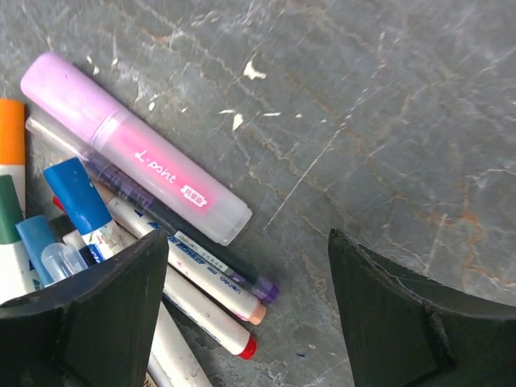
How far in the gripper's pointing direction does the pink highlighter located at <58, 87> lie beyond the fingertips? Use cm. about 5cm
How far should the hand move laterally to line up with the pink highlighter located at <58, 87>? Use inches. left by 3in
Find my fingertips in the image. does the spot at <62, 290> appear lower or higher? lower
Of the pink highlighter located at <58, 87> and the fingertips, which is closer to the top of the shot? the pink highlighter located at <58, 87>
